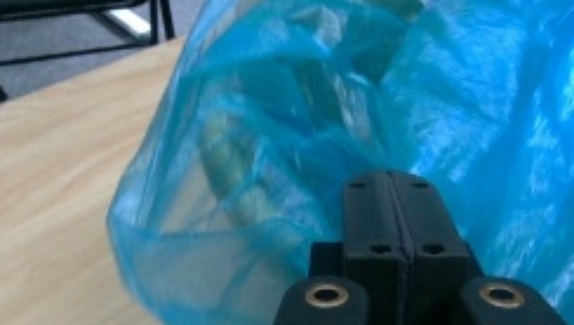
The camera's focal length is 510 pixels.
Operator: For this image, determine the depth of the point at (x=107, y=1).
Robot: 1.084 m, roughly.
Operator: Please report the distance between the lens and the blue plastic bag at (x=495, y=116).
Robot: That's 0.152 m.
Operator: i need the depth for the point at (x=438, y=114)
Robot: Depth: 0.156 m.
